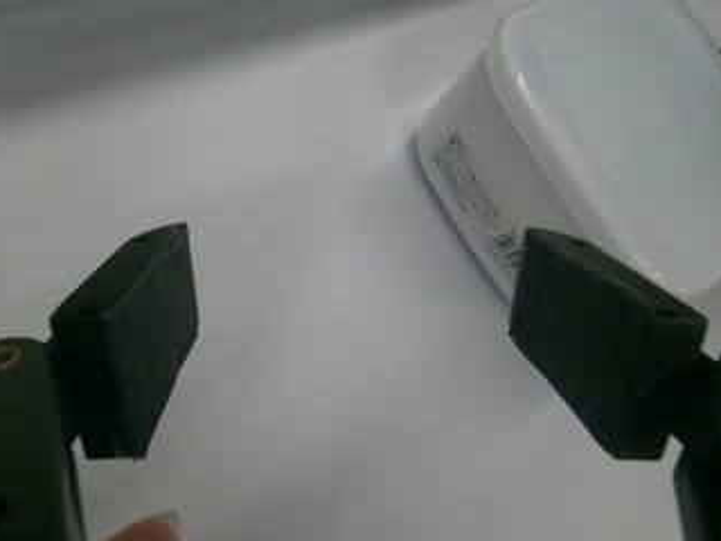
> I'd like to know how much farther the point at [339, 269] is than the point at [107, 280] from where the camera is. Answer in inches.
4.2
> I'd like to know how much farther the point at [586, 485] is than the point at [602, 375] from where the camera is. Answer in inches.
4.6
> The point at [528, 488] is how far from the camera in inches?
7.5
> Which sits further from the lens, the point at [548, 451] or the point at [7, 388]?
point at [548, 451]
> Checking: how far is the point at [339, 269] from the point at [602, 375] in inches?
4.3
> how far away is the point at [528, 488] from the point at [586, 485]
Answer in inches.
1.2
